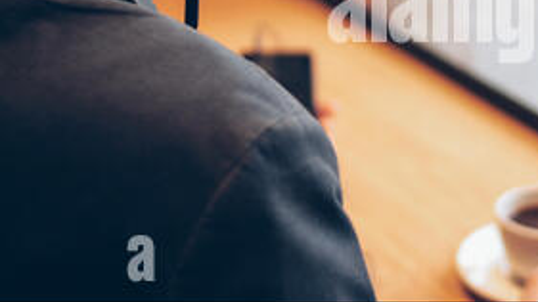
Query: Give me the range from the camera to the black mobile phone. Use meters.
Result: 1.36
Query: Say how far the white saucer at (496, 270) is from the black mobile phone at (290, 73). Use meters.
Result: 0.32
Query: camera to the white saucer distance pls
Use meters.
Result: 1.15
